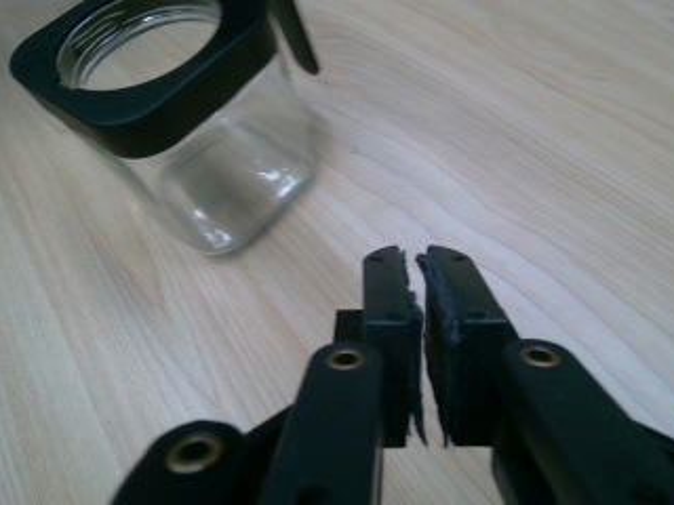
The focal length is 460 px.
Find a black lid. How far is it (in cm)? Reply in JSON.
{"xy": [137, 118], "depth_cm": 13.1}
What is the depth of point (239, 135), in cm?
23.8
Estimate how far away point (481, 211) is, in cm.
19.9
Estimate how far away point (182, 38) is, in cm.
29.3
